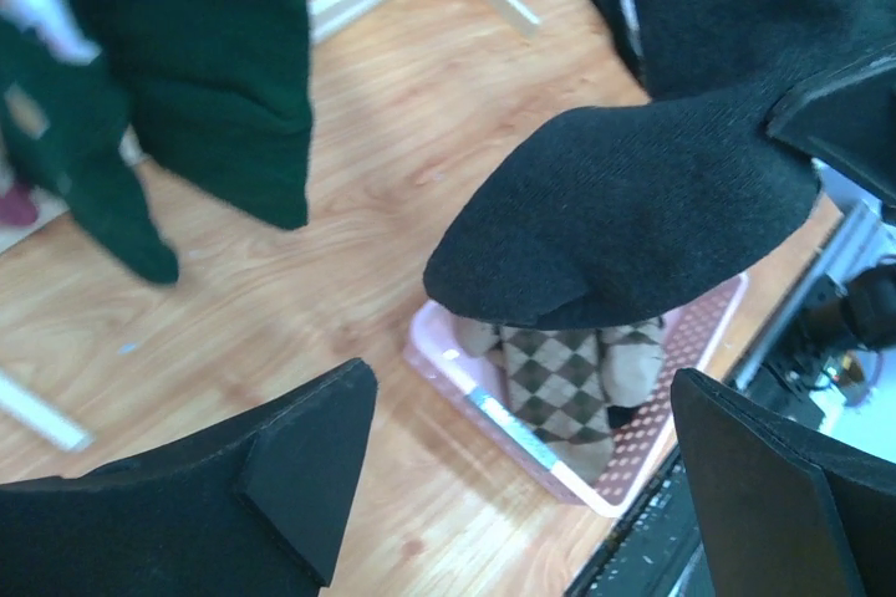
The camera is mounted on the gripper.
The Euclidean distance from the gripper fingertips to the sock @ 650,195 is 6.7 cm.
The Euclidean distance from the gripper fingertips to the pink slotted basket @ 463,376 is 23.3 cm.
